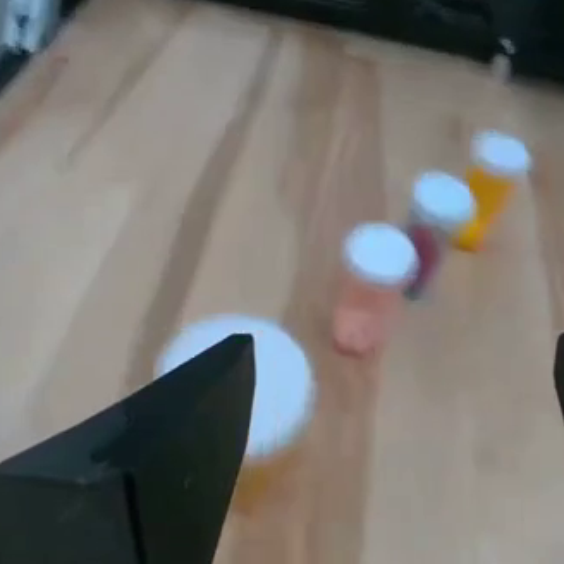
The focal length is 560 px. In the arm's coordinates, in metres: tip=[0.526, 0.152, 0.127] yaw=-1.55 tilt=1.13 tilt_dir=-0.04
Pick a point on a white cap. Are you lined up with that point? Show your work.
White cap: pixel (379, 251)
Where the gripper would land, going straight down: (314, 548)
Gap right in the picture ~ 0.014 m
Gap up in the picture ~ 0.084 m
Picture right, in the arm's axes = (cos(yaw), sin(yaw)) = (cos(-1.55), sin(-1.55)) = (0.021, -1.000)
Picture up, in the arm's axes = (-sin(yaw), cos(yaw)) = (1.000, 0.021)
Move = gap right * picture right + gap up * picture up = 0.014 * (0.021, -1.000) + 0.084 * (1.000, 0.021) = (0.084, -0.012) m
Target = tip + move = (0.526, 0.152) + (0.084, -0.012) = (0.610, 0.140) m
Distance to move = sqrt(0.084**2 + (-0.012)**2) = 0.085 m
Lined up (within 0.02 m)? 0.085 >= 0.02, so no
